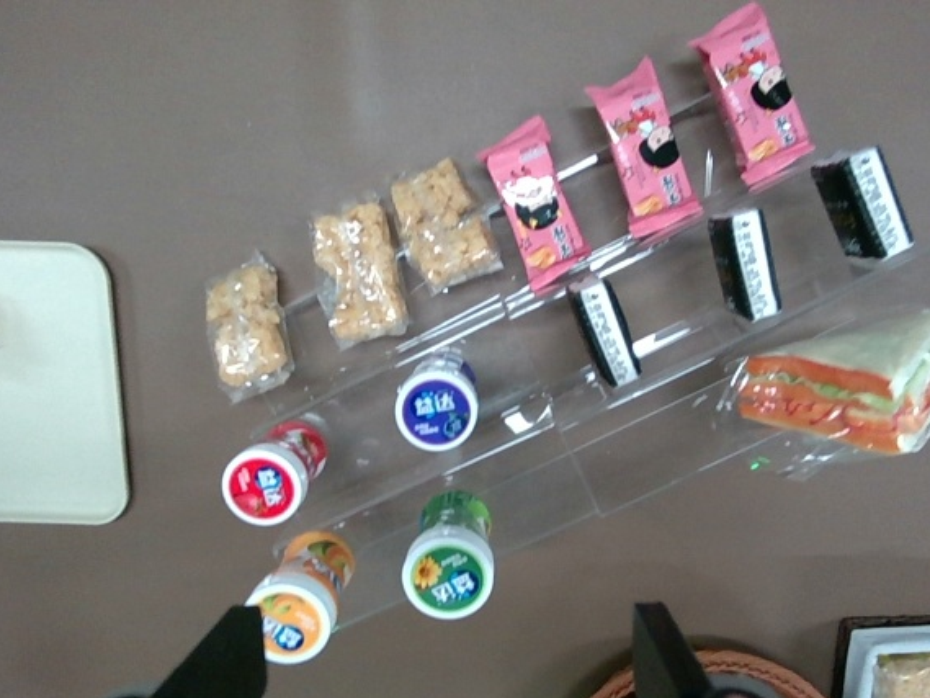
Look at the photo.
The range from the camera to the cream tray is 59 centimetres.
The green gum appears at a camera distance of 37 centimetres.
To fit around the green gum, the fingers should spread 5 centimetres.
